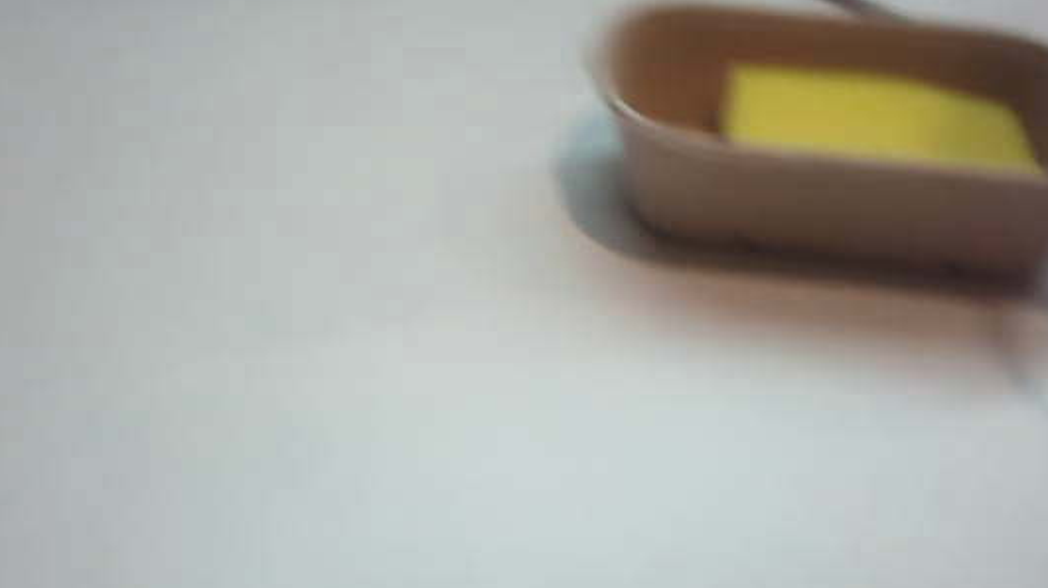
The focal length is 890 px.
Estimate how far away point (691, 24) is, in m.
0.350
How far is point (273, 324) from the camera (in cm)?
28.6
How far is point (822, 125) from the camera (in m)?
0.317
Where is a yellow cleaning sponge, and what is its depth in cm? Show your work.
Location: (810, 109)
Endpoints: (725, 98), (1025, 134)
Size in pixels = √((1025 - 725)² + (134 - 98)²) = 302 px
Physical size ≈ 10.8 cm
Depth = focal length · physical size / size in pixels = 890 · 10.8 / 302 = 31.8 cm
